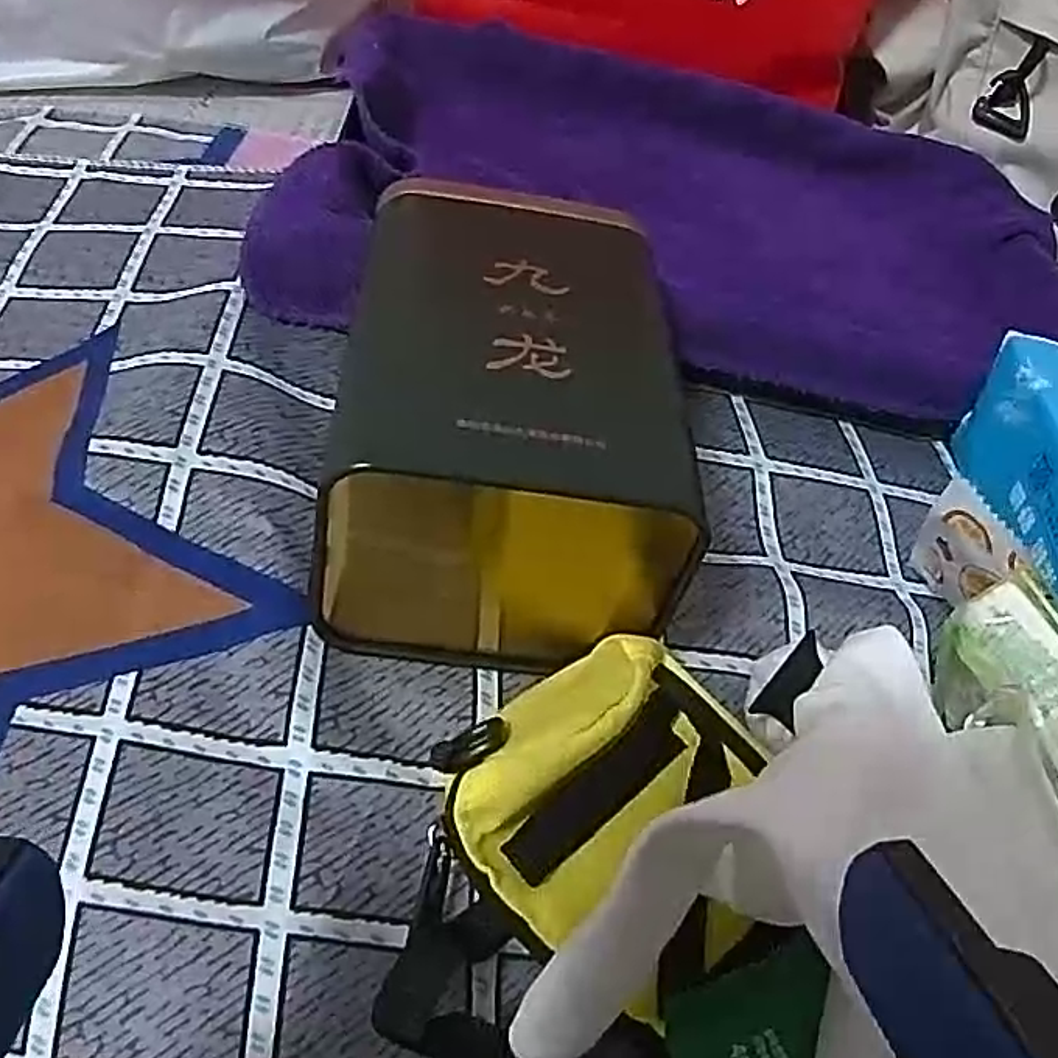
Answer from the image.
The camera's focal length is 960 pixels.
To fit around the dark tin box, the fingers should spread 3.0 inches.
The camera is separated from the dark tin box by 7.3 inches.
The camera is separated from the purple towel by 14.9 inches.
